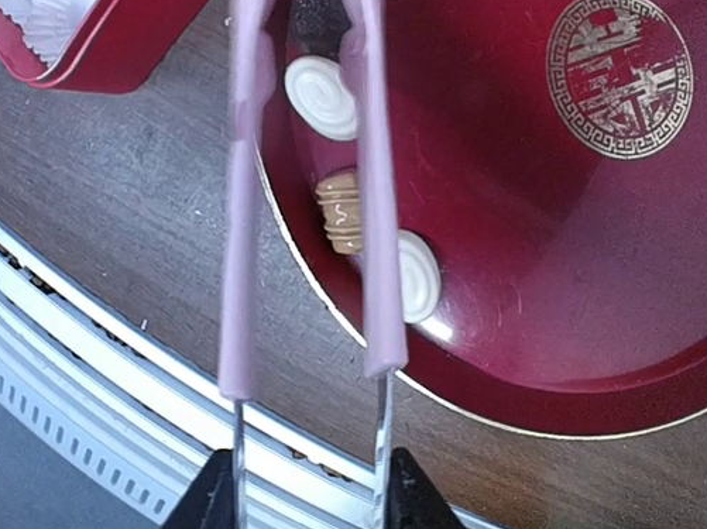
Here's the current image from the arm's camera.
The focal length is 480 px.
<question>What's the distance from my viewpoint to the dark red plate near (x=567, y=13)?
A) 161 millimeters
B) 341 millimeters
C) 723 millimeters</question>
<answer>A</answer>
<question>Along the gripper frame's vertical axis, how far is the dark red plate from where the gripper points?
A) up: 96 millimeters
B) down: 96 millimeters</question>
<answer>A</answer>
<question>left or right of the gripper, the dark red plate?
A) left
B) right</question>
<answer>B</answer>
